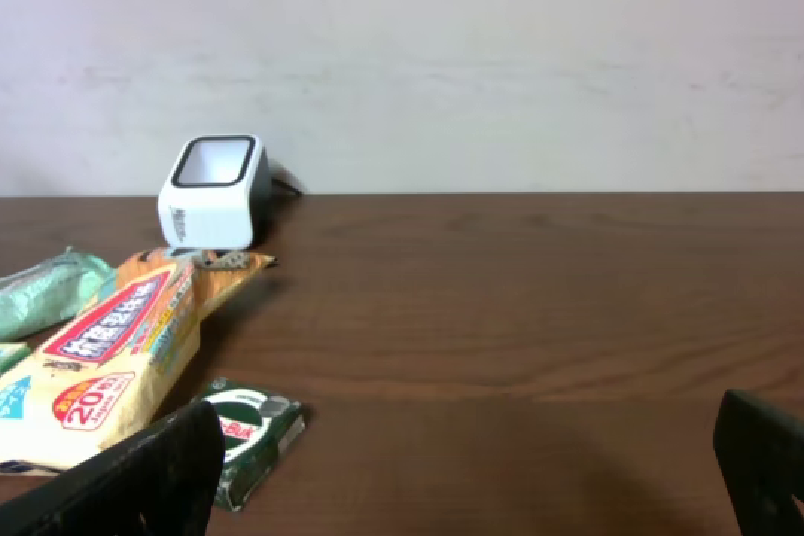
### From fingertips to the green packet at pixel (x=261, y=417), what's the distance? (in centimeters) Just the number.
22.0

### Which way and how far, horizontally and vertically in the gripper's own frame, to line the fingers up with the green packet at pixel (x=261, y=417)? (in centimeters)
left by 11.5, then down by 12.2

